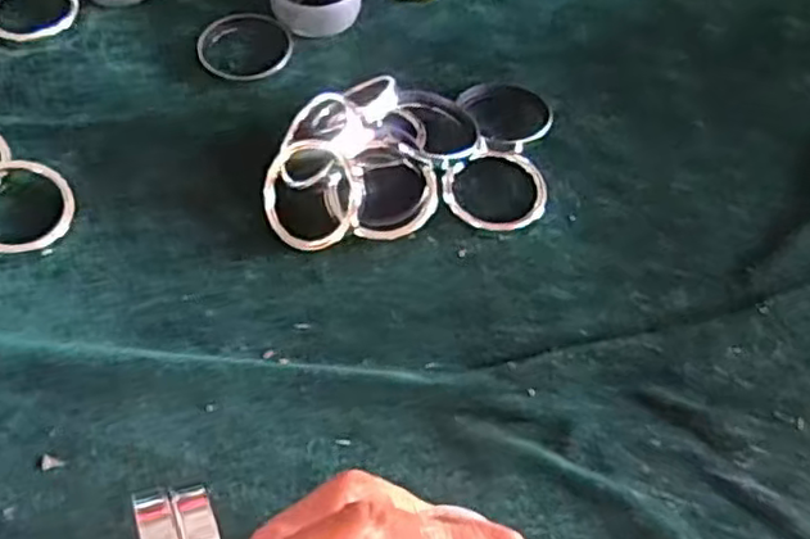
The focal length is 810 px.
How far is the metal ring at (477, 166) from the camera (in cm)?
53.0
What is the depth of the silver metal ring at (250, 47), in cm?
59.7
